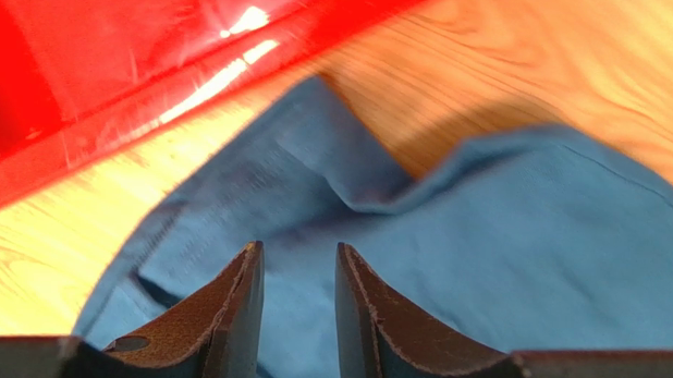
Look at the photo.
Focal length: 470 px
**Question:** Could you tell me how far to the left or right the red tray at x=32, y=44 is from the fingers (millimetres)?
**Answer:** 119 millimetres to the left.

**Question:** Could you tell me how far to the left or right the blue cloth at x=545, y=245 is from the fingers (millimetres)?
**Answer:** 110 millimetres to the right.

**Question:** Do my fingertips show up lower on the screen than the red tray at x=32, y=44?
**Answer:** Yes.

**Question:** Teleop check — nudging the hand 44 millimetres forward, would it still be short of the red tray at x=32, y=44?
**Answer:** Yes.

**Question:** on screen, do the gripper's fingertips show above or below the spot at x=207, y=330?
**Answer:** Above.

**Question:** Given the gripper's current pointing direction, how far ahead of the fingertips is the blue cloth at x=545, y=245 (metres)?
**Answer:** 0.038 metres.

